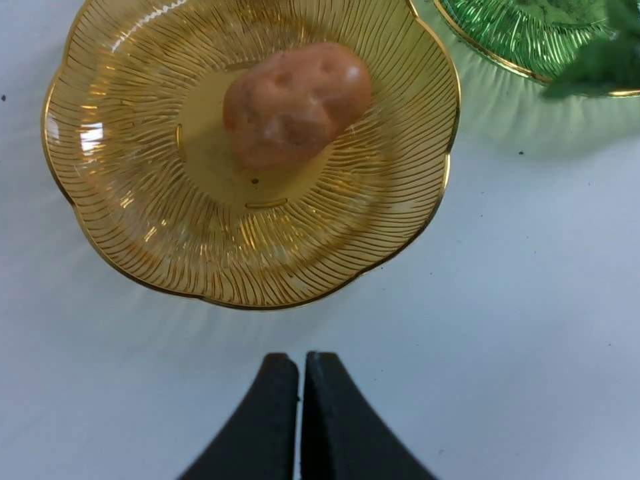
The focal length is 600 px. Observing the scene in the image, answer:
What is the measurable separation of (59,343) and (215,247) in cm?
11.0

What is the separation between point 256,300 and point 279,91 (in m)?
0.116

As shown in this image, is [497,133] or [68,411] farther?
[497,133]

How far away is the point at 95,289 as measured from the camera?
36.5 centimetres

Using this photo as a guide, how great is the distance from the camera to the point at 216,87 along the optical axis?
400 mm

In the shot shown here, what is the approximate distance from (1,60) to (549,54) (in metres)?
0.371

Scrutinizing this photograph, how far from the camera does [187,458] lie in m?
0.343

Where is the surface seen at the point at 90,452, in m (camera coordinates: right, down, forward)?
(-0.132, 0.122, 0.340)

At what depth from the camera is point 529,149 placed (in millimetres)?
406

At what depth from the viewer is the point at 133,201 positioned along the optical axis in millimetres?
364

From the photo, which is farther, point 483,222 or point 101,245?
point 483,222

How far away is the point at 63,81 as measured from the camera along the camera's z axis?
35.6 cm

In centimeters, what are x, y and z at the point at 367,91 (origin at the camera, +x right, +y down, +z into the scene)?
(2.9, -9.0, 36.6)

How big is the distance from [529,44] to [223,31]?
8.21 inches

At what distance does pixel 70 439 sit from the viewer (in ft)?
1.120

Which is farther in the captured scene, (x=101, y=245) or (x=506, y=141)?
(x=506, y=141)

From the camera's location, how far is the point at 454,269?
38.1 centimetres

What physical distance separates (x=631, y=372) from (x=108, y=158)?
13.60 inches

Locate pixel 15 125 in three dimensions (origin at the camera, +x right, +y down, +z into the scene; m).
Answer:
(-0.201, -0.076, 0.390)

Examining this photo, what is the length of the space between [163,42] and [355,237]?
0.589ft

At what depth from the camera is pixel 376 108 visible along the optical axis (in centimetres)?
39.4
